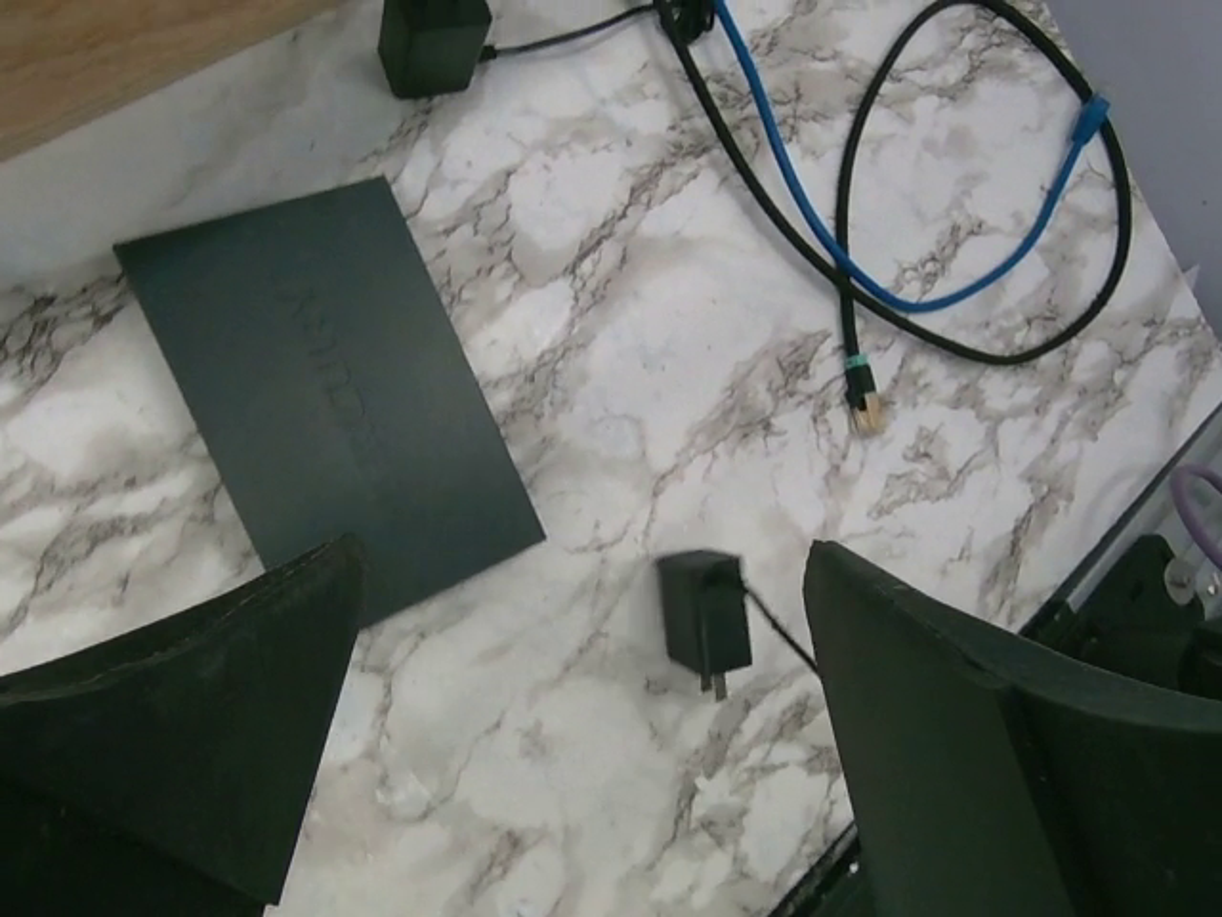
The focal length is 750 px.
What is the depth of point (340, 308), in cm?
28.0
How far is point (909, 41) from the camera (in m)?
0.442
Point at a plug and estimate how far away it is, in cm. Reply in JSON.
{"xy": [701, 581], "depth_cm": 31.3}
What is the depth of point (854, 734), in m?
0.122
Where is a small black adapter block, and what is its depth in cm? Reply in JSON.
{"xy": [430, 42], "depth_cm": 28.9}
